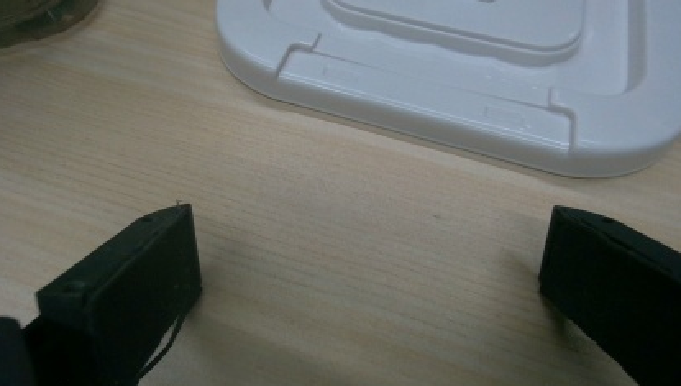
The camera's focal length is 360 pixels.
<question>How far away does the spot at (404,258) sit from the point where this was shot, in mm? A rough figure will do. Leave out the unit.</question>
<answer>99</answer>
<question>What's the distance from my viewpoint to the spot at (675,101), in mm? A rough figure will do. Leave out the unit.</question>
<answer>109</answer>
<question>Does the spot at (658,225) sit beyond the 40 millimetres mark from the camera?</question>
<answer>Yes</answer>
<question>How far does the spot at (50,23) lie from the point of view of this shot, in mm? A rough figure will do. Leave out the unit.</question>
<answer>137</answer>
